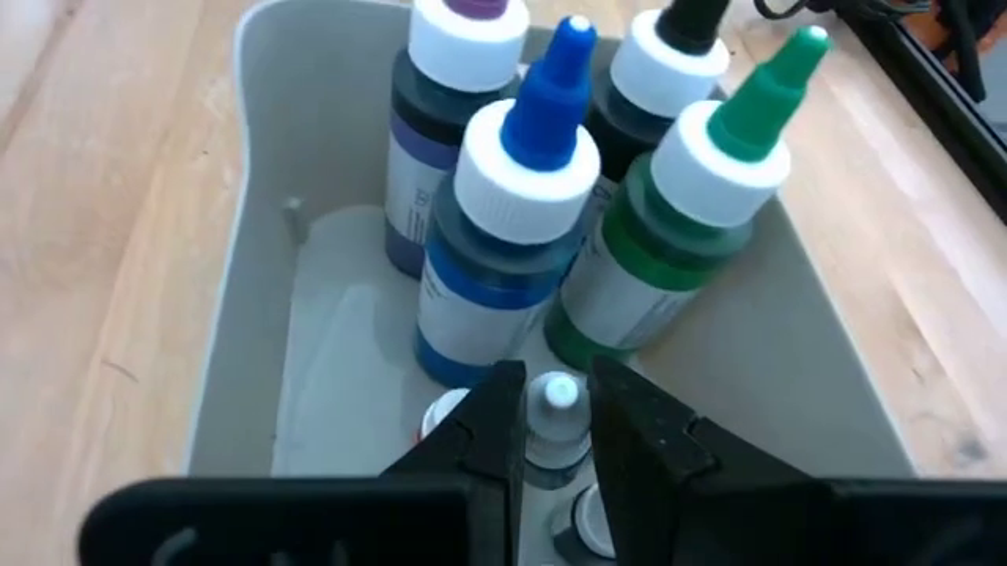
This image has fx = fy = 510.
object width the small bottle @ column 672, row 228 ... 3cm
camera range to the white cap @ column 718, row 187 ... 11cm
